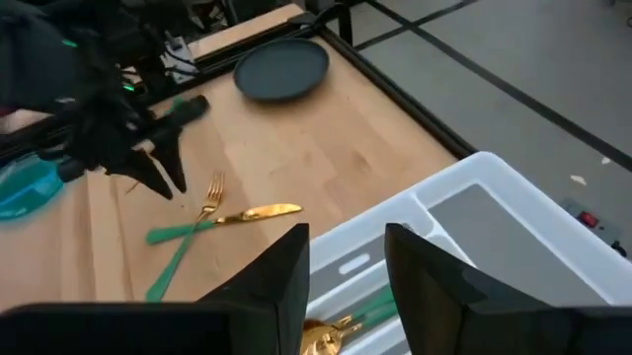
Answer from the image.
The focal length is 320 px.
From where the fingers are now, what move reaches the slim green-handled gold utensil at 163,235? Give all three directions. -> Left 0.235 metres / down 0.183 metres / forward 0.308 metres
